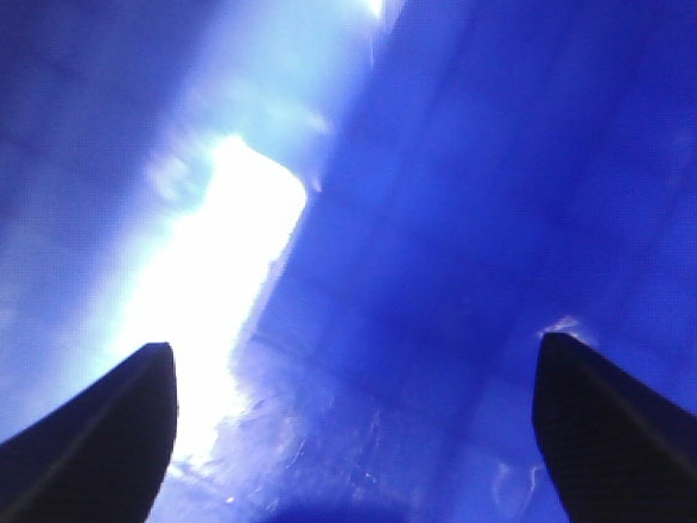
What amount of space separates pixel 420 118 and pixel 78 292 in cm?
16.1

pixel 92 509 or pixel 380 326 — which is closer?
pixel 92 509

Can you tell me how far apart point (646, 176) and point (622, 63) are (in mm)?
47

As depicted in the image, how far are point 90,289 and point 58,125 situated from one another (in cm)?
7.1

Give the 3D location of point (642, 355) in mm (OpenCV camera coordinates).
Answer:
(116, 37, 235)

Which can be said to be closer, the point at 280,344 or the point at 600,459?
the point at 600,459

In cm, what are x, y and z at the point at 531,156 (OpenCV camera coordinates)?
(7.5, -4.3, 24.0)

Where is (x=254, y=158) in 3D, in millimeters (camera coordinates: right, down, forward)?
(-39, -43, 247)

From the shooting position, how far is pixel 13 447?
8.1 centimetres

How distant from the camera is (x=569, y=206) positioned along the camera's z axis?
23.9 cm

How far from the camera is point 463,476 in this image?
0.24 metres

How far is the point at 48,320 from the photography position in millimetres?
251

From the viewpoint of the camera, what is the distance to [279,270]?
24.6 centimetres

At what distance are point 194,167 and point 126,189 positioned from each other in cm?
3.0

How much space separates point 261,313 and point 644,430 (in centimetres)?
18.2

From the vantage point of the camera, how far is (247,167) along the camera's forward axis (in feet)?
0.81

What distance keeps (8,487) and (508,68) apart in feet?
0.74

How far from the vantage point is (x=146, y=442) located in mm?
104

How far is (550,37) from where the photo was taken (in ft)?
0.78

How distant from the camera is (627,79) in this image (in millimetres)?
236

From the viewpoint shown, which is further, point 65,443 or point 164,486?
point 164,486
